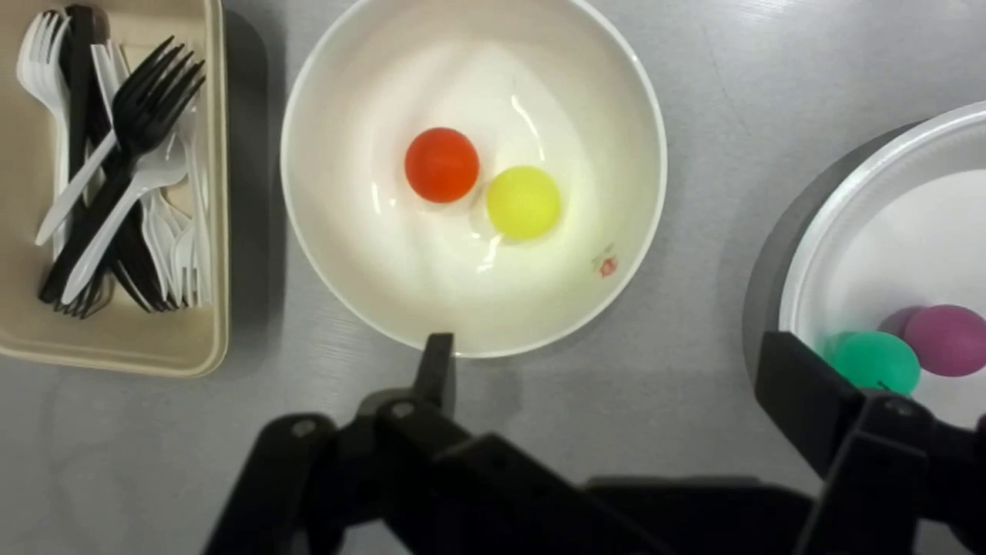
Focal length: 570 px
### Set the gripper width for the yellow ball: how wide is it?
3.9 centimetres

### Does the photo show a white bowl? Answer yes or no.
yes

